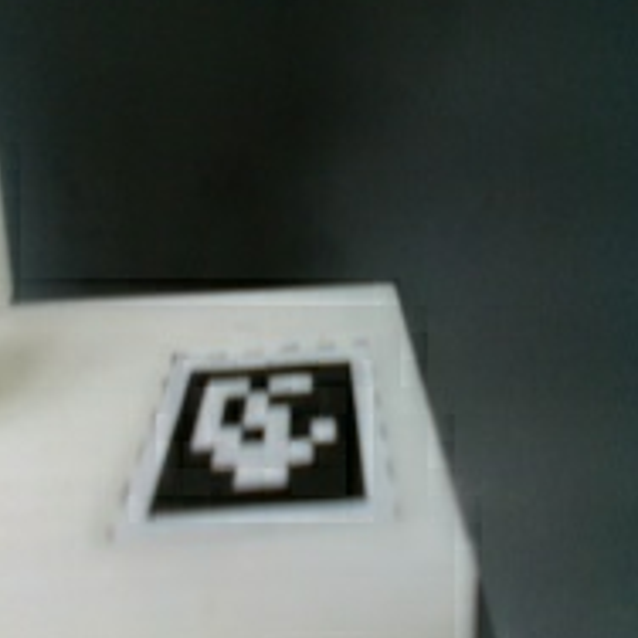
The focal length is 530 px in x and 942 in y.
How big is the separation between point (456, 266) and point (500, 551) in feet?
0.162

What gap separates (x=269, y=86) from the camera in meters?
0.124

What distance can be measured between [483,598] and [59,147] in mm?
129

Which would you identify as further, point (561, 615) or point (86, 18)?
point (561, 615)

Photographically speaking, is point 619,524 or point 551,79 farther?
point 619,524

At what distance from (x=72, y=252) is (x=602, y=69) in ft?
0.418

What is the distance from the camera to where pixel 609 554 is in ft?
0.491

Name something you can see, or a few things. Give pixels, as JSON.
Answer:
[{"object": "tray", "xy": [263, 436]}]

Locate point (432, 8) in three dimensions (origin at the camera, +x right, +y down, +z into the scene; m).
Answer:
(0.026, -0.039, 0.121)

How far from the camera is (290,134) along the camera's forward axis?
12.6 centimetres

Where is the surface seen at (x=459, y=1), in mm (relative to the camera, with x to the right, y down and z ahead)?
(32, -40, 121)

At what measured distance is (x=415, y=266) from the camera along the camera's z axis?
0.133 meters

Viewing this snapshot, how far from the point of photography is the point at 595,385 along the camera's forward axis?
14.0 cm

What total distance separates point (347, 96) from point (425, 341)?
0.040m

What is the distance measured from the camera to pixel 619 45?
124 mm

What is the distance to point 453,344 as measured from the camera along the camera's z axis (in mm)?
137

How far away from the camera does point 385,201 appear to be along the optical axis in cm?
13.0
